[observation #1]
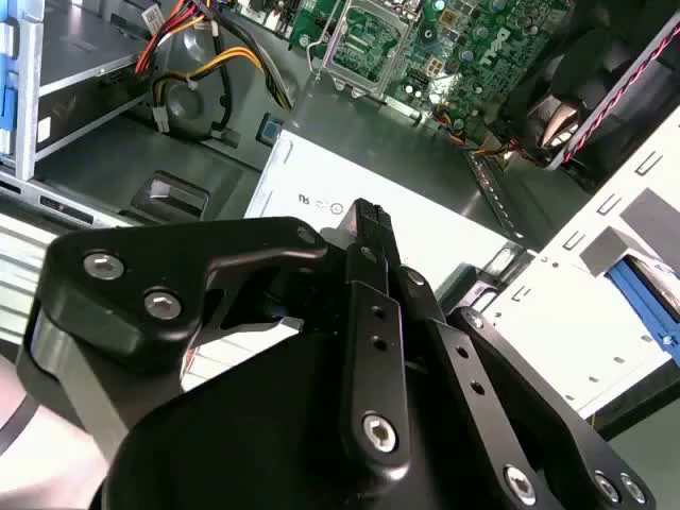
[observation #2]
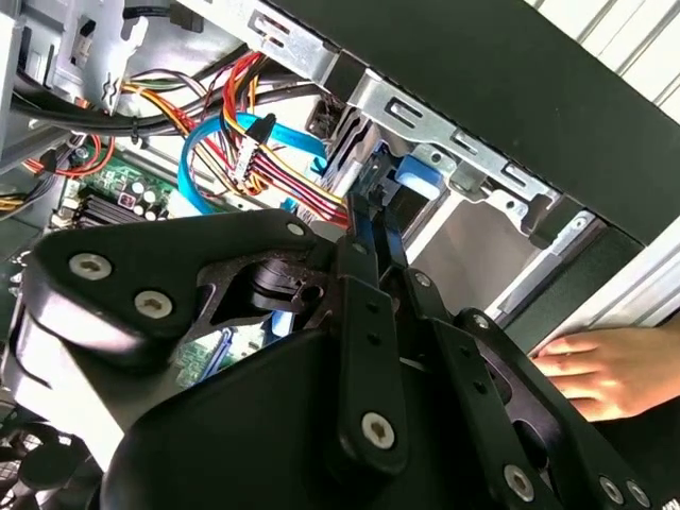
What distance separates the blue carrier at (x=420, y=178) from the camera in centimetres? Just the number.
15
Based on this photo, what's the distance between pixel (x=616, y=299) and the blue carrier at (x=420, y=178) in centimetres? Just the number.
34
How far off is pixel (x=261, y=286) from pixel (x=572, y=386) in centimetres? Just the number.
38
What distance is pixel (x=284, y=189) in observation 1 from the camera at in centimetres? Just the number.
21
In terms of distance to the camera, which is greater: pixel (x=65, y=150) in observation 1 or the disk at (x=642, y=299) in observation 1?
disk at (x=642, y=299) in observation 1
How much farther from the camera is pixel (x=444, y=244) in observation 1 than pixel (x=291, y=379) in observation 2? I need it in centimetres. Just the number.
15
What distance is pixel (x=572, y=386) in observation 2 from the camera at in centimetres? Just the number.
38
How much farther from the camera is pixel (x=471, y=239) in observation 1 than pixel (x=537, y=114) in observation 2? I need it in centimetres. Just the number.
9
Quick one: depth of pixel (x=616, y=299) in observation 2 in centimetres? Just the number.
39
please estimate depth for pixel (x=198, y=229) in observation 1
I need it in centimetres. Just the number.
9
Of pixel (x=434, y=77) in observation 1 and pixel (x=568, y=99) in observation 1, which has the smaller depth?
pixel (x=568, y=99) in observation 1
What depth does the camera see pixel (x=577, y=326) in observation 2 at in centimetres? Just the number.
41
